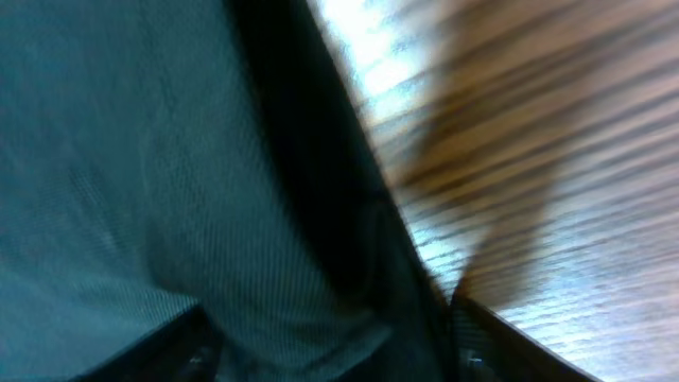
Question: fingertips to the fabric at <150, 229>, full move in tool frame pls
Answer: 50 millimetres left / 23 millimetres up / 7 millimetres forward.

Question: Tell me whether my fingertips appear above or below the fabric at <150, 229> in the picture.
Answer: Below.

